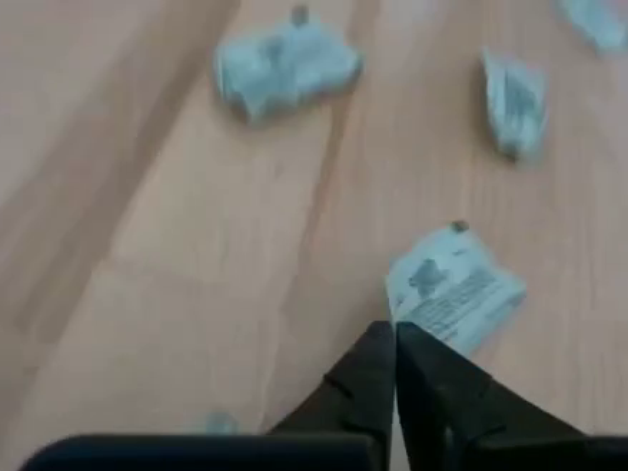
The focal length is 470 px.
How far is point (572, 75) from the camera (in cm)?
20.7
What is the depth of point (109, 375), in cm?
9.9
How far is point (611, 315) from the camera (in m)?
0.149
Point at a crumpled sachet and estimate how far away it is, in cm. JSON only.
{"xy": [454, 291], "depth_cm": 13.3}
